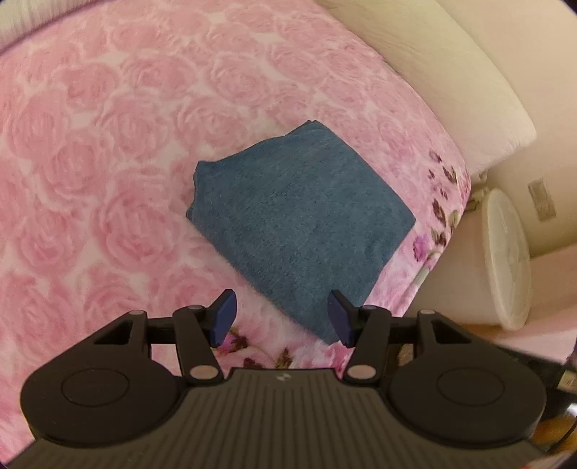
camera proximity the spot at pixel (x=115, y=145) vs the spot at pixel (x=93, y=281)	the spot at pixel (x=93, y=281)
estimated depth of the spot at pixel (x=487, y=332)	26.0 inches
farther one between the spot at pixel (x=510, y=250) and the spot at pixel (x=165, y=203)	the spot at pixel (x=510, y=250)
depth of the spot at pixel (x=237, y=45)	17.7 inches
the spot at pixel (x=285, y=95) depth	17.9 inches
